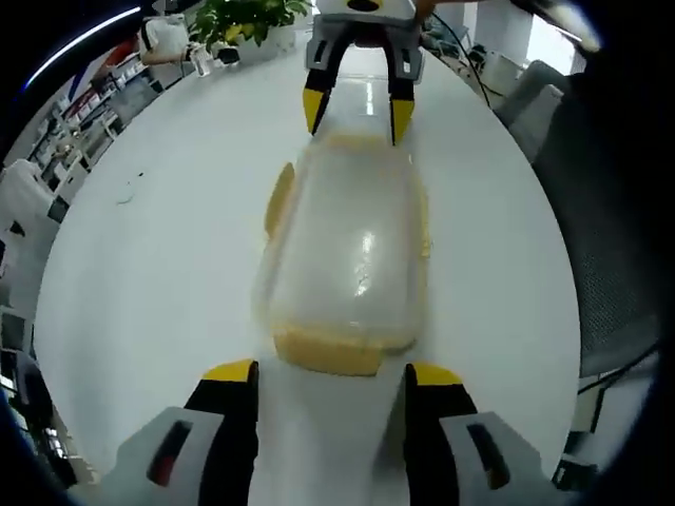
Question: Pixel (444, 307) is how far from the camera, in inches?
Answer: 5.4 inches

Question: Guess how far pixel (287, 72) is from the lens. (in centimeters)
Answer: 36.2 centimeters

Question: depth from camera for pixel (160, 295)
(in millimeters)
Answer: 156 millimeters

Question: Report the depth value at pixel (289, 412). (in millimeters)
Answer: 116 millimeters

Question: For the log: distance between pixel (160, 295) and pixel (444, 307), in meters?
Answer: 0.234 meters

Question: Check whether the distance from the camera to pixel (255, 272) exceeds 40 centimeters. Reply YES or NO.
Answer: NO

